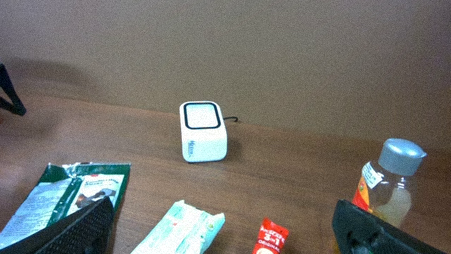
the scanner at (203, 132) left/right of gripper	left
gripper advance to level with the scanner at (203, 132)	32.7 cm
